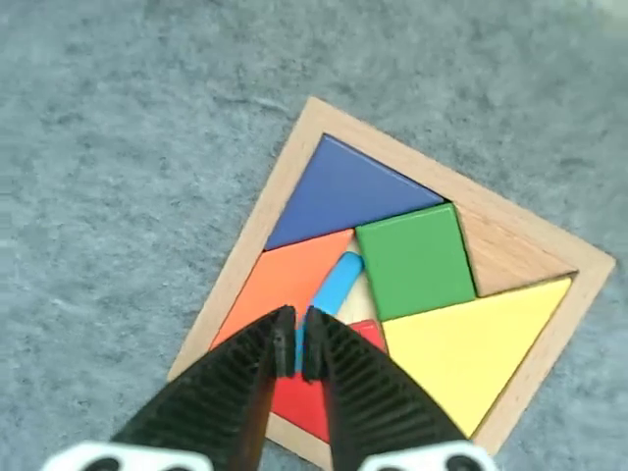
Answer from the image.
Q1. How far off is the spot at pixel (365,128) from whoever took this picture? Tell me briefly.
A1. Depth: 15.9 cm.

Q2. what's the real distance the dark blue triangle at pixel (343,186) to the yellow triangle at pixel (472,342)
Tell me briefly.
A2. That's roughly 7.3 cm.

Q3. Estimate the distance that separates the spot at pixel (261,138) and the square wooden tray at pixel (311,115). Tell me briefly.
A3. Close to 2.3 cm.

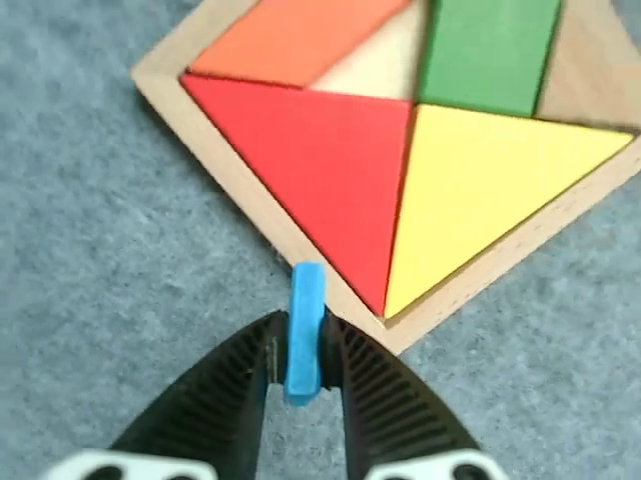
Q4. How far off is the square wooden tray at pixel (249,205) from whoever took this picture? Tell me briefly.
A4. Depth: 14.3 cm.

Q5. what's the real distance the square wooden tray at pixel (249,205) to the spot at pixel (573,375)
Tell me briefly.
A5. That's roughly 13.2 cm.

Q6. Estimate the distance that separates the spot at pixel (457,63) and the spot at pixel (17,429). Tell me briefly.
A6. Close to 19.7 cm.

